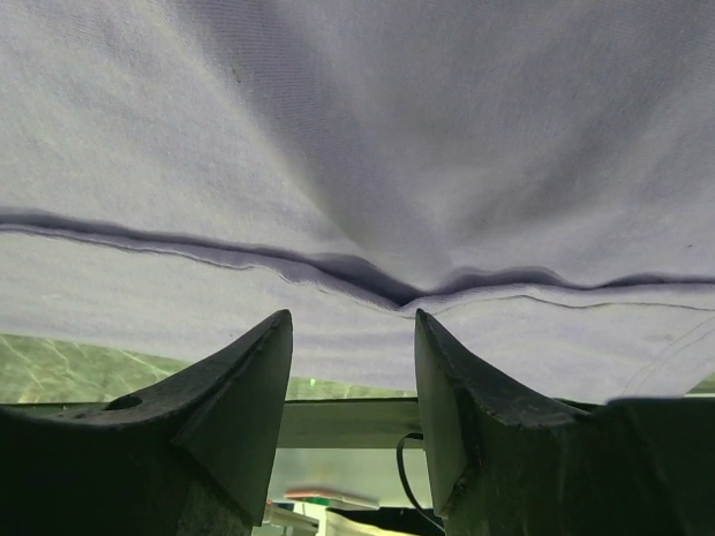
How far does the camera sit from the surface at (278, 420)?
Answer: 130 millimetres
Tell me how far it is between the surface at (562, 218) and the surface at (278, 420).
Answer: 107 millimetres
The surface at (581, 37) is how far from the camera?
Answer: 96 millimetres
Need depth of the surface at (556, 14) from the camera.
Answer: 92 millimetres
